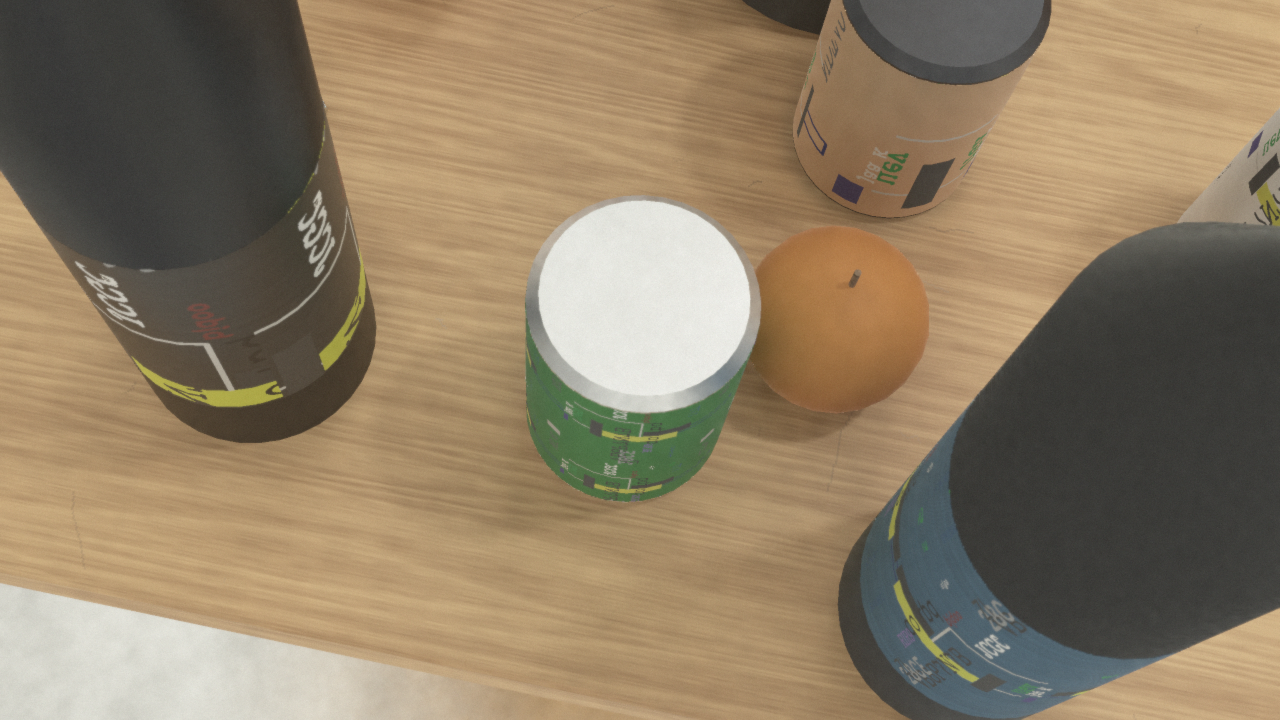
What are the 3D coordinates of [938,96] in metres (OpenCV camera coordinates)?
(0.102, -0.090, 0.511)

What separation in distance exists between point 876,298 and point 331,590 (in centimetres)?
22.0

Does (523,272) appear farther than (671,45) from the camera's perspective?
No

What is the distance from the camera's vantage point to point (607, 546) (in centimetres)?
54.6

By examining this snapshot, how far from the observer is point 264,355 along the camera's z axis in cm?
47.8

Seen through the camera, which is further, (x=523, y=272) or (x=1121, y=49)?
(x=1121, y=49)

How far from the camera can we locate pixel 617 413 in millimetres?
457

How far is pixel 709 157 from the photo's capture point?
607 mm

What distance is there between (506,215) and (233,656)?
881mm

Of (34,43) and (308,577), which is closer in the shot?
(34,43)

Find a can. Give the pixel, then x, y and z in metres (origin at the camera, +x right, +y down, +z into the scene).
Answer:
(909, 96), at (0.093, -0.091, 0.515)

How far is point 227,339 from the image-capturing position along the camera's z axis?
458 millimetres

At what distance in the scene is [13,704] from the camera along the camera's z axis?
1.320 meters

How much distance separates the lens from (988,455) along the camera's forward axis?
366 mm

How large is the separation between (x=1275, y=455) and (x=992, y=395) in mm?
91

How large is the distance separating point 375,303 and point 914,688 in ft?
0.808

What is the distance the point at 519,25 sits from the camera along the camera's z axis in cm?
62.3

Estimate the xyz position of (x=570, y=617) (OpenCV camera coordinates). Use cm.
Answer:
(-2.5, 9.3, 53.6)
